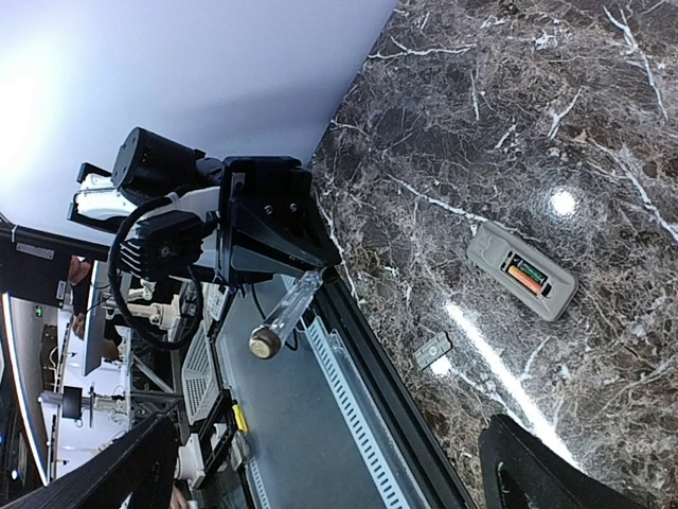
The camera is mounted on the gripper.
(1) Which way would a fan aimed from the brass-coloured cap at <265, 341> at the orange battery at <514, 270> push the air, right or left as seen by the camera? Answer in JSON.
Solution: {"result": "right"}
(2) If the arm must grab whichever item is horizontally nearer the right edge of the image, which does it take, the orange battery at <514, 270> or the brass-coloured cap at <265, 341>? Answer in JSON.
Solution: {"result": "the orange battery"}
